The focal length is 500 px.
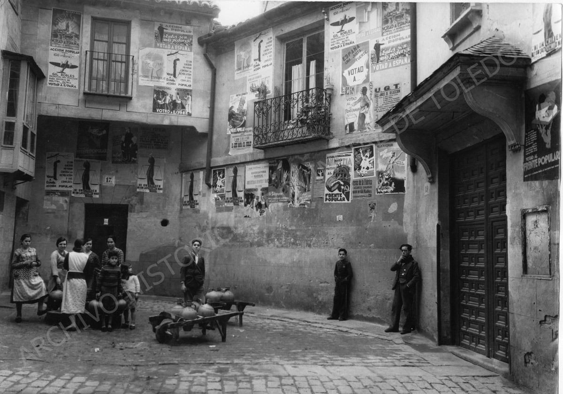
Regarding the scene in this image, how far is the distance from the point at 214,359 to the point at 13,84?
8959 millimetres

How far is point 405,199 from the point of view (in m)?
10.4

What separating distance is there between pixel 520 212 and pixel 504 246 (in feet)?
3.62

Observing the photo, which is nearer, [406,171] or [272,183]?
[406,171]

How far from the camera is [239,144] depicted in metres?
14.2

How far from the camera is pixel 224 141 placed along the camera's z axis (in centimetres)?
1470

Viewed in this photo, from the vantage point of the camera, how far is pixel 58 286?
34.2ft

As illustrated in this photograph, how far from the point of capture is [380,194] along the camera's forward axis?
1091 cm

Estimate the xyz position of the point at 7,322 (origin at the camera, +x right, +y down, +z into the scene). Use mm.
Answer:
(-5237, 2401, 9609)

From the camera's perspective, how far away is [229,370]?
656cm

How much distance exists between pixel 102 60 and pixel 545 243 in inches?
499

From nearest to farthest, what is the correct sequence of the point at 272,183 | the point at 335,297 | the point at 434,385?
the point at 434,385, the point at 335,297, the point at 272,183

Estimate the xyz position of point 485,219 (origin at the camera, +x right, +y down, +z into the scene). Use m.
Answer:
(3.13, 0.35, 7.69)

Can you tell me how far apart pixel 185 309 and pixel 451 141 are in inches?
209

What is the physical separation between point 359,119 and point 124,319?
22.1ft

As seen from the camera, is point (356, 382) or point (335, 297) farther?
point (335, 297)

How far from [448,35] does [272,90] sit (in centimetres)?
593

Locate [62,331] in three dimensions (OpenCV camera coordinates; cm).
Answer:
(-399, 245, 914)

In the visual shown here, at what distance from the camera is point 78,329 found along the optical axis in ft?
30.8

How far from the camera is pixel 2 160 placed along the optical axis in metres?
11.7

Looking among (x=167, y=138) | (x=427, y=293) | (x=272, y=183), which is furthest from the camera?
(x=167, y=138)

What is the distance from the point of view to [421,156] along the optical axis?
906 cm

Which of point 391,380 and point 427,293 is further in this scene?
point 427,293
